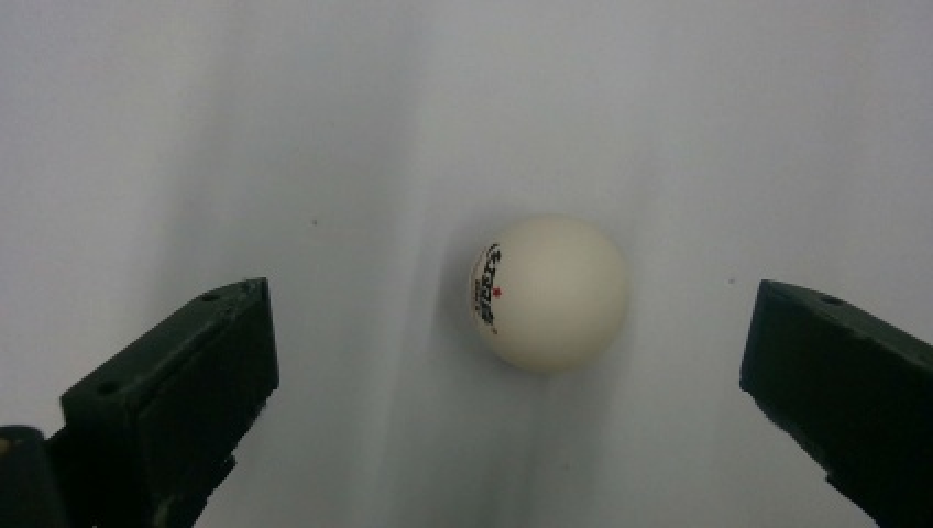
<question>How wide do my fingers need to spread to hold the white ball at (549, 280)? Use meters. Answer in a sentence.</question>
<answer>The real-world width of the white ball at (549, 280) is close to 0.036 meters.</answer>
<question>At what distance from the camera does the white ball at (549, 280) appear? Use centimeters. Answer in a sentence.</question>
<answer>Measured from the camera, the white ball at (549, 280) is 10.7 centimeters away.</answer>
